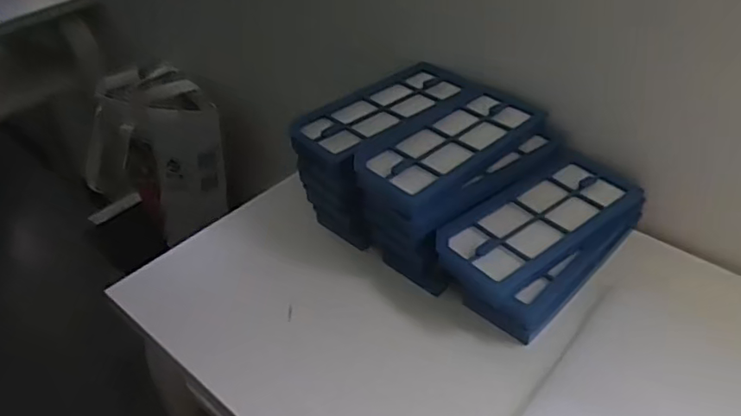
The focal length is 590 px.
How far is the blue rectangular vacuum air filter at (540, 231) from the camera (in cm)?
53.8
